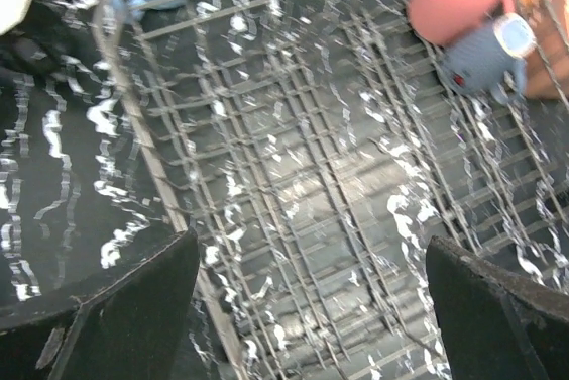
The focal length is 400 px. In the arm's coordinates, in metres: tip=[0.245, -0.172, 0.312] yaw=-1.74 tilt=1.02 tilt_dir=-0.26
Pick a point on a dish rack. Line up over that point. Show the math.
Dish rack: at (304, 135)
Where the gripper would land: (273, 243)
Offset right in the picture ≈ 0.033 m
Offset up in the picture ≈ 0.123 m
Picture right, in the arm's axes = (cos(yaw), sin(yaw)) = (cos(-1.74), sin(-1.74)) = (-0.168, -0.986)
Picture up, in the arm's axes = (-sin(yaw), cos(yaw)) = (0.986, -0.168)
Move = offset right × picture right + offset up × picture up = 0.033 × (-0.168, -0.986) + 0.123 × (0.986, -0.168) = (0.116, -0.053) m
Goal = tip + move = (0.245, -0.172) + (0.116, -0.053) = (0.361, -0.225) m
Distance to move = √(0.116² + (-0.053)²) = 0.128 m
Lined up already (within 0.02 m)? 0.128 ≥ 0.02, so no
